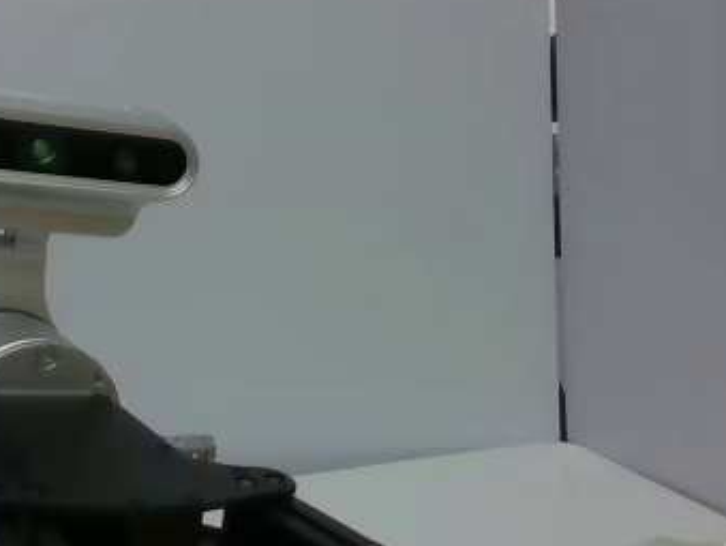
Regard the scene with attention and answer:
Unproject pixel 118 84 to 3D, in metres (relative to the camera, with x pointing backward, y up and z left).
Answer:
(-0.853, 0.125, 0.162)

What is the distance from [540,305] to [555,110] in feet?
0.465

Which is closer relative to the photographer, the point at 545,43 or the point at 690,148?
the point at 690,148

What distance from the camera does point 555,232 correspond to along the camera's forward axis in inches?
37.78

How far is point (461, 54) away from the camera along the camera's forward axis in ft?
3.014

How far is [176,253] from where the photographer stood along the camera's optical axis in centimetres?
88.2

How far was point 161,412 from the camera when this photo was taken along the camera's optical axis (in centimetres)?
89.7

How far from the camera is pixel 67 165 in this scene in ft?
1.293

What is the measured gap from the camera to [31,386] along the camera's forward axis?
0.394 m

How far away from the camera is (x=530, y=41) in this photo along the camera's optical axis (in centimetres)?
93.2

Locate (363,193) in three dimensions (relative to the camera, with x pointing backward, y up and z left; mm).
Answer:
(-913, 56, 0)

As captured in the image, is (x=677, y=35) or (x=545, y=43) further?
(x=545, y=43)

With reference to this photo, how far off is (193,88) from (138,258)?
12.1 cm

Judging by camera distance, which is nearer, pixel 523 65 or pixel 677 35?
pixel 677 35

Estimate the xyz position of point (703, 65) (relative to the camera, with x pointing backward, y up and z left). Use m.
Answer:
(-0.784, 0.122, -0.198)

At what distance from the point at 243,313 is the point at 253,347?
2.6 centimetres

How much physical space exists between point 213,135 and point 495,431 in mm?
304

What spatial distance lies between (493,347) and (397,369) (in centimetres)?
7.4

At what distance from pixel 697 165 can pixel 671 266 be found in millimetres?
70

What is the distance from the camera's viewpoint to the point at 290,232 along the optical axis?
0.903 metres

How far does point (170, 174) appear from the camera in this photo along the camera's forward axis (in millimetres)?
412
